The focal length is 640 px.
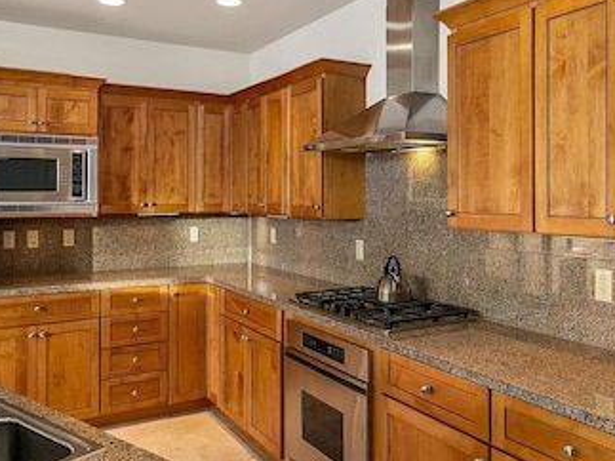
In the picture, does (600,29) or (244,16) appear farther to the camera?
(244,16)

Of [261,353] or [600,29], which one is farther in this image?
[261,353]

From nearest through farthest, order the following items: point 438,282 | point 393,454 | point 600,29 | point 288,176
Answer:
point 600,29
point 393,454
point 438,282
point 288,176

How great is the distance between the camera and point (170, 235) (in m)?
4.89

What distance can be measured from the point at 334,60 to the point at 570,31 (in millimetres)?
1803

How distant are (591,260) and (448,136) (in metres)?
0.73

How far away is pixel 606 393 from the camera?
1.75 m

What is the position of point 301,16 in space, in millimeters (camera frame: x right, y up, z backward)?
(-30, 1327, -4056)

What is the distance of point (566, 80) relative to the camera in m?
2.06

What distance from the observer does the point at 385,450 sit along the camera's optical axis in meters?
2.44

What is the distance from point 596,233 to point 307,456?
176 cm

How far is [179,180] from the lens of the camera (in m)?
4.58

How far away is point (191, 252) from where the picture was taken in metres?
4.97

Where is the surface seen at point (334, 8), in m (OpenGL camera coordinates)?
(0.16, 1.32, -3.89)

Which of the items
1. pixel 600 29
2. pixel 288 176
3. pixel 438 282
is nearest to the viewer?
pixel 600 29

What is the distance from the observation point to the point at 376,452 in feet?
8.21

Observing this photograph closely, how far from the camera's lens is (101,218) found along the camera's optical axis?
15.1 feet

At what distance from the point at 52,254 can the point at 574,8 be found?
3628mm

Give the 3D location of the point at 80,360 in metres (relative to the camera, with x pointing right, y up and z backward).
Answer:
(-1.39, -0.81, -3.95)

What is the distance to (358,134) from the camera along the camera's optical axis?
2.95 m

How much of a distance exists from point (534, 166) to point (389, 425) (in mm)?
1096

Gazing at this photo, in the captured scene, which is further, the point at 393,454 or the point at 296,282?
the point at 296,282

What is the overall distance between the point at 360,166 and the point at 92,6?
1864 mm
